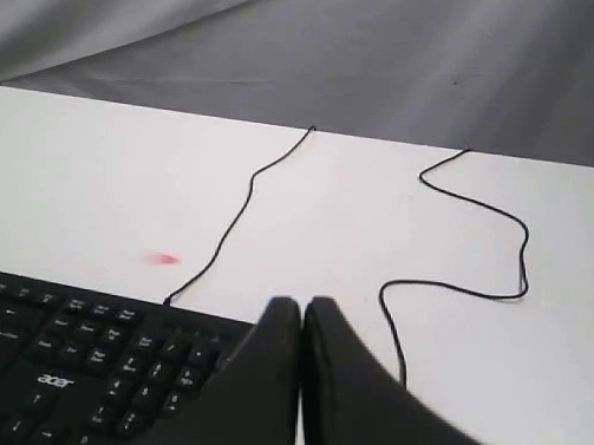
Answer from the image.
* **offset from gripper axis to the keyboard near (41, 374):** left: 6 inches, down: 6 inches
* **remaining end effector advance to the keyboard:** 8 inches
